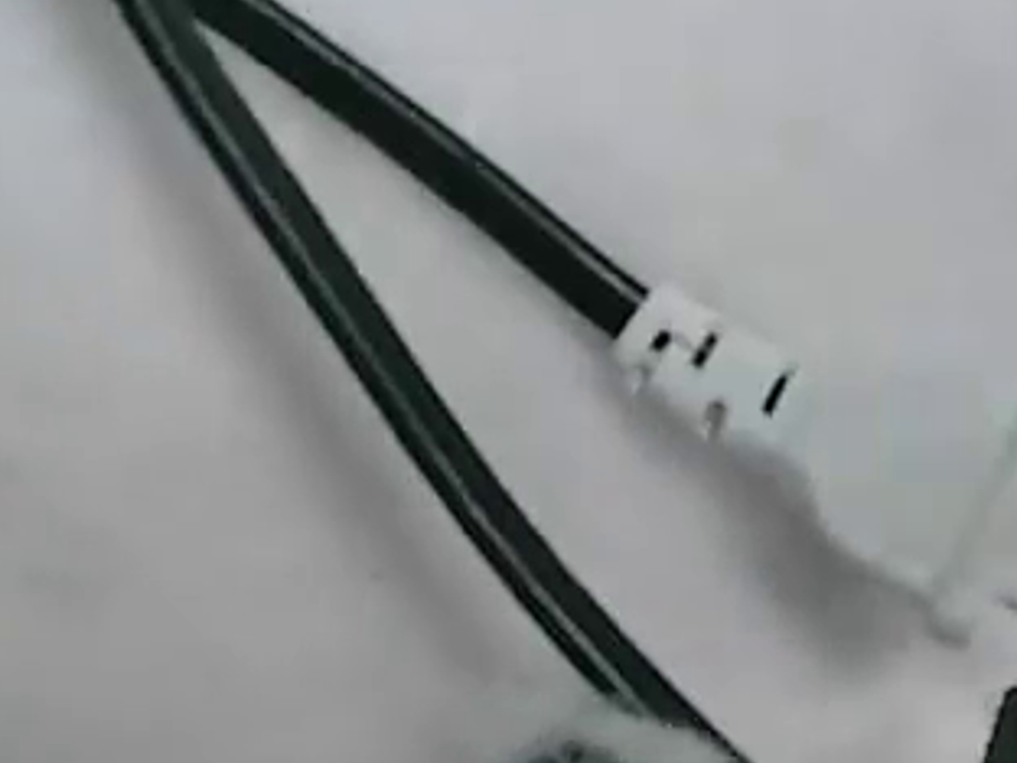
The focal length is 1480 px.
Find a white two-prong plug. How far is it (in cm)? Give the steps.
Location: (930, 474)
Edge pixels: (848, 551), (978, 383)
Size in the image = √((978 - 848)² + (551 - 383)²) = 212 px
Physical size ≈ 2.0 cm
Distance from the camera = focal length × physical size / size in the image = 1480 × 2.0 / 212 = 14.0 cm
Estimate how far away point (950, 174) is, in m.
0.14
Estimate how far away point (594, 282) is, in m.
0.14
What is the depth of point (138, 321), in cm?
13.6
